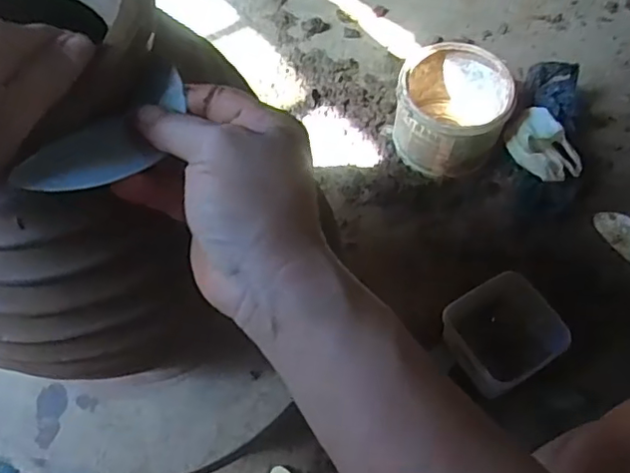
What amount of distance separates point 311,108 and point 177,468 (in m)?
0.67

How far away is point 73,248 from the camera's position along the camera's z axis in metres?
0.34

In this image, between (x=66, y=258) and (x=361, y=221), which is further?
(x=361, y=221)

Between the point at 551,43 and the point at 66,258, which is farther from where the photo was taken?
the point at 551,43

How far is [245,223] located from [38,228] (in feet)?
0.46

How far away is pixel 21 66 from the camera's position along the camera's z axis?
0.27 meters

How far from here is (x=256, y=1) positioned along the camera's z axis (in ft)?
3.81

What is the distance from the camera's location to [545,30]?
1.12 m

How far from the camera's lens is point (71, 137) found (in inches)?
11.89

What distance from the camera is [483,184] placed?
96.8cm

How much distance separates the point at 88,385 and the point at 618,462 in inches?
17.73

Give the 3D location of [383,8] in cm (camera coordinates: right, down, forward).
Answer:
(13.4, -44.6, 113.9)

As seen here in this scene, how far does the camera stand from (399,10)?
1.13 metres

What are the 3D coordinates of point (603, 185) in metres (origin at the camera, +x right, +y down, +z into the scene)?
(0.487, -0.087, 0.961)

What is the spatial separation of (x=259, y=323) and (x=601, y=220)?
789 mm

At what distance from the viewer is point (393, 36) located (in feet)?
3.65

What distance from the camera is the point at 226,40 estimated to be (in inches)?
43.95

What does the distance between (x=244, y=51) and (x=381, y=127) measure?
30.9cm

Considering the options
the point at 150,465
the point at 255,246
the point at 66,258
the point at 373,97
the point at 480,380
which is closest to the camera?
the point at 255,246

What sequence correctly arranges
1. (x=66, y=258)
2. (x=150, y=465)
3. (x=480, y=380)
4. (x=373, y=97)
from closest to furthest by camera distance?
(x=66, y=258) < (x=150, y=465) < (x=480, y=380) < (x=373, y=97)

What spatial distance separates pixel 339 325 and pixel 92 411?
364 mm

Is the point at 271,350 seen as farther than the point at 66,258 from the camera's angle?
No

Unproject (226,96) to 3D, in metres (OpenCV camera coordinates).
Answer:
(-0.047, -0.076, 0.319)
